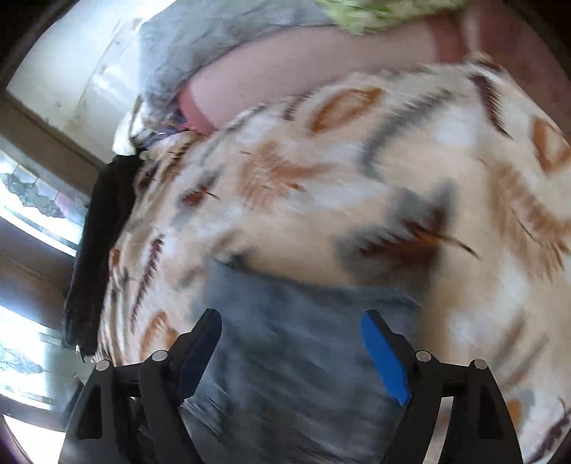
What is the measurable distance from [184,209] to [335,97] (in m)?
0.374

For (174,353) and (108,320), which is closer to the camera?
(174,353)

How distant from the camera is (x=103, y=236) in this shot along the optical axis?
51.1 cm

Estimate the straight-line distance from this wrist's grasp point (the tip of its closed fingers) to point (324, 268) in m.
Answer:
0.111

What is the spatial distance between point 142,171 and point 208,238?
0.558 metres

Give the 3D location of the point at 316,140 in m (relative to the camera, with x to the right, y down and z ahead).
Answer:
(0.043, -0.169, 0.308)

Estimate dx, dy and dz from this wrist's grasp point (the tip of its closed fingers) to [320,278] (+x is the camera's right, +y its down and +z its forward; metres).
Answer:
(0.032, -0.006, 0.100)

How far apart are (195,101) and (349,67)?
1.334ft

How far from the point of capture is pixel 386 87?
288 mm

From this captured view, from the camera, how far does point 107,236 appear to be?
0.526 meters

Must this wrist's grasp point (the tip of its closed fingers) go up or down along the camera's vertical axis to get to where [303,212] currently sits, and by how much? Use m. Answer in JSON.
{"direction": "up", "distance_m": 0.082}

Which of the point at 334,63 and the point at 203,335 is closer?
the point at 203,335

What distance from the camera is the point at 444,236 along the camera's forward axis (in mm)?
173

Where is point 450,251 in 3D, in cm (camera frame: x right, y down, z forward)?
(15.2, 0.1, 16.6)

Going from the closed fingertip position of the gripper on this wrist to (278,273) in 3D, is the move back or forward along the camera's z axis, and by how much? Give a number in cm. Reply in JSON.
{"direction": "forward", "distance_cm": 12.7}

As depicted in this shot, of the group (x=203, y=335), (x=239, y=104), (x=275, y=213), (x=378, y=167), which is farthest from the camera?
(x=239, y=104)

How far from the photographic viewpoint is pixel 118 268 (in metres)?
0.470

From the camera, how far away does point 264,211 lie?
11.83 inches

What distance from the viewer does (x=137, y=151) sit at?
0.610 meters

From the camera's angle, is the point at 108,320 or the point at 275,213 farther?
the point at 108,320

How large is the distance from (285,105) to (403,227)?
37.4 cm

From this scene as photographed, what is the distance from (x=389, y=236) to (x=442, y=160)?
0.118 metres

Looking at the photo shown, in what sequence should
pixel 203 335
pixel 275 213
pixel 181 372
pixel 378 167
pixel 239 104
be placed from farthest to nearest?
pixel 239 104
pixel 275 213
pixel 378 167
pixel 203 335
pixel 181 372

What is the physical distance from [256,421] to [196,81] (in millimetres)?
703

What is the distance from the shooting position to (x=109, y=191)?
0.531 m

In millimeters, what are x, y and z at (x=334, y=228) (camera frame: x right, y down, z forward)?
(51, -23, 242)

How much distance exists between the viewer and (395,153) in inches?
9.28
